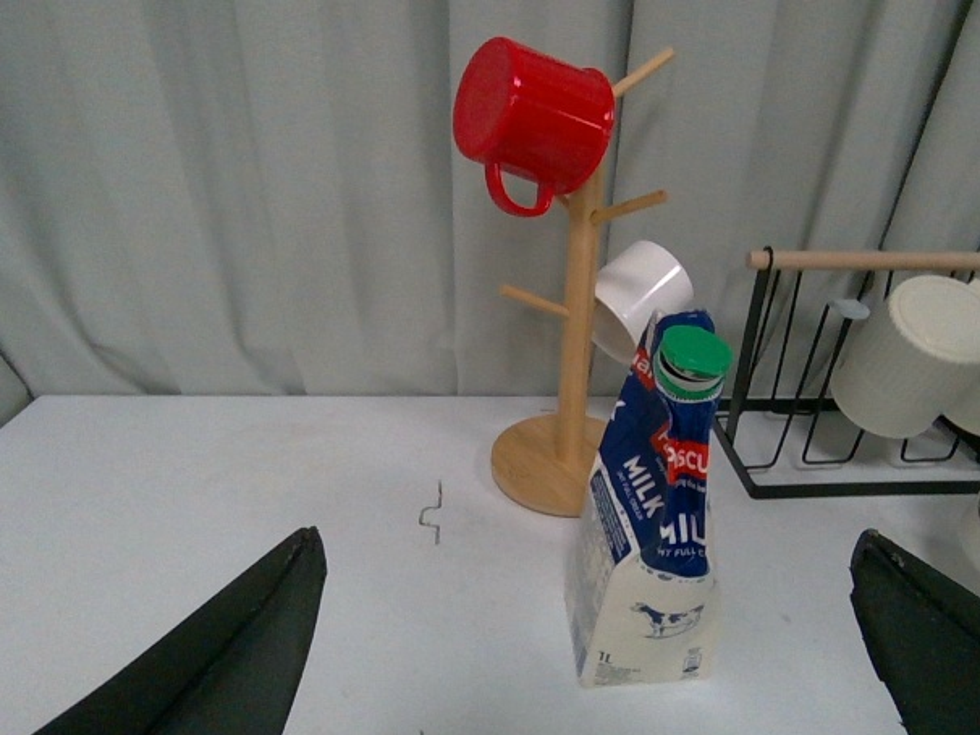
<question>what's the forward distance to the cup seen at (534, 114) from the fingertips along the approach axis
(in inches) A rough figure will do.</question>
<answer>About 12 inches</answer>
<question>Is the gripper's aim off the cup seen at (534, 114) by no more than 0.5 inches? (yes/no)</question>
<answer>No</answer>
